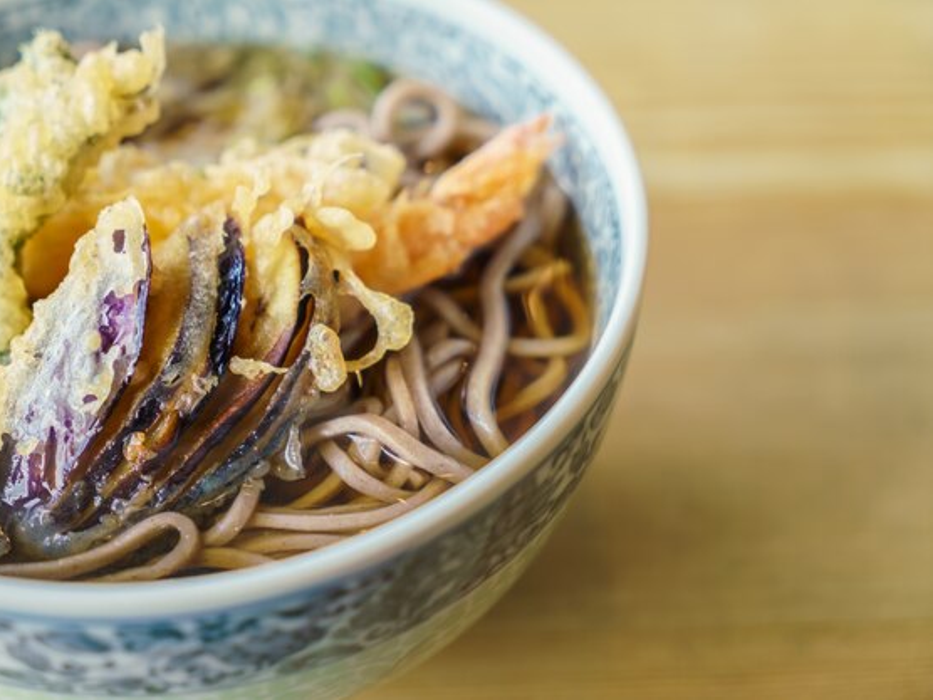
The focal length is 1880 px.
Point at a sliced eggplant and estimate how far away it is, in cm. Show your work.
Location: (161, 373)
Endpoints: (54, 554), (235, 225)
Size in pixels = sqrt((235 - 54)^2 + (554 - 225)^2) = 376 px
True size: about 7.4 cm
Depth = focal length * true size / size in pixels = 1880 * 7.4 / 376 = 37.0 cm
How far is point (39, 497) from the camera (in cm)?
37.1
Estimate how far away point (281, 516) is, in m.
0.382
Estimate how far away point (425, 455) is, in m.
0.389
